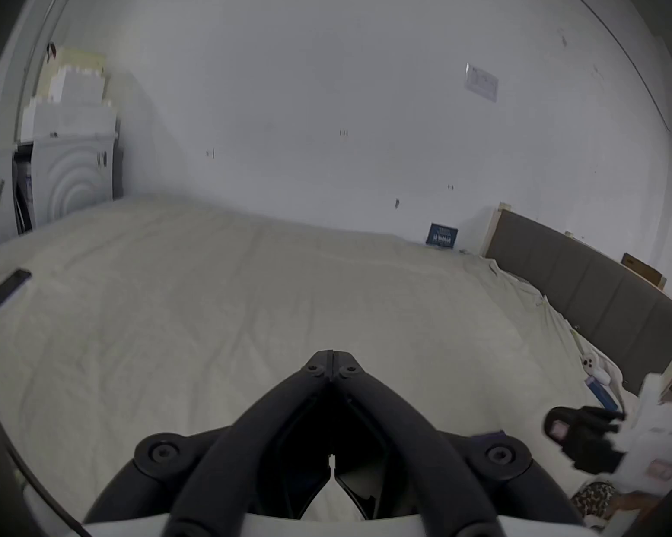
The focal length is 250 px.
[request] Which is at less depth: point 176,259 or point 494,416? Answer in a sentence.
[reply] Point 494,416 is the nearer one.
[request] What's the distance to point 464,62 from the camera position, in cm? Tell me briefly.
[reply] Around 85.4 centimeters.
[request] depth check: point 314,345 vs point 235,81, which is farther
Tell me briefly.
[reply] Point 235,81, by depth.
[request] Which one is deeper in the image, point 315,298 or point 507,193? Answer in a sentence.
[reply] My answer is point 507,193.
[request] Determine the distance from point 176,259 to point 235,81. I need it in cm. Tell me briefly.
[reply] 93.6 centimeters
